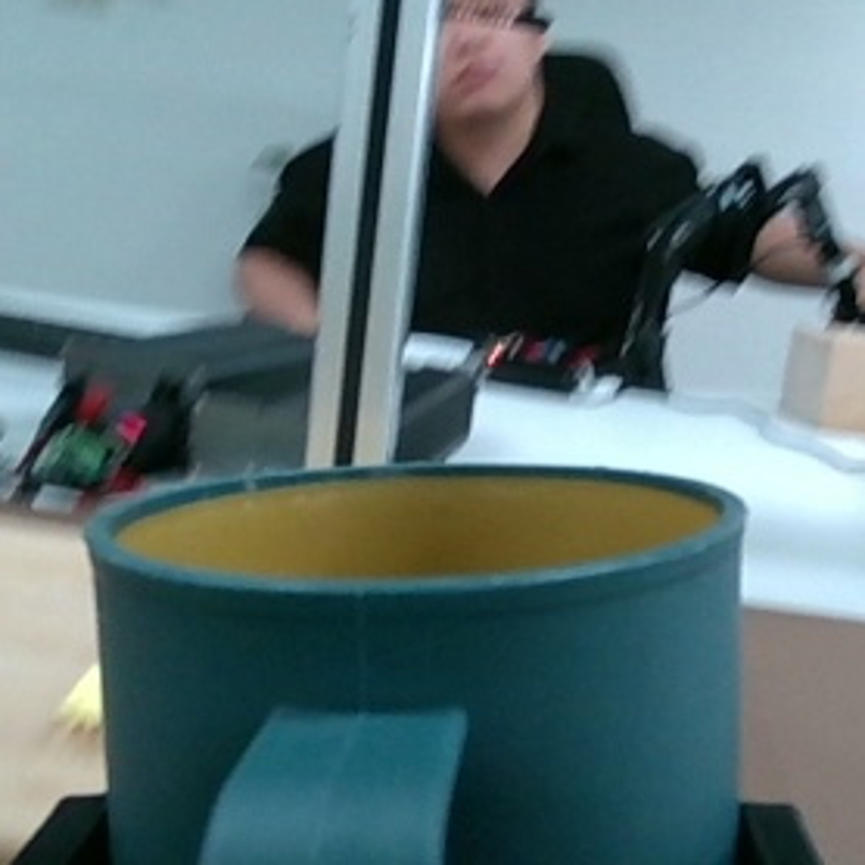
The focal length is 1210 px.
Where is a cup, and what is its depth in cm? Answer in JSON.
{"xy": [418, 760], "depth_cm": 10.3}
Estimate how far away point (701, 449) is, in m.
1.00
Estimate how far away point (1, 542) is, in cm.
53.1
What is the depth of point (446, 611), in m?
0.11
